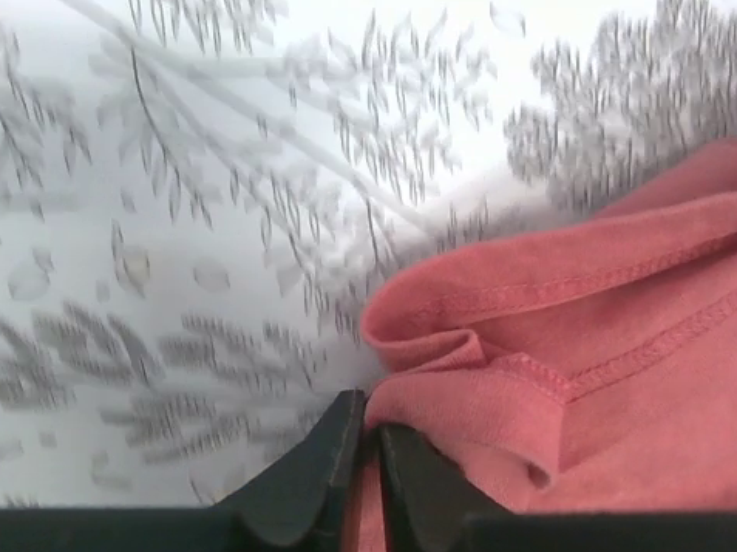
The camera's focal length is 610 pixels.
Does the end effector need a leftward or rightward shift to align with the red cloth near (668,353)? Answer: right
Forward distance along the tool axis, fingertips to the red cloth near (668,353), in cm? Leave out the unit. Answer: 1
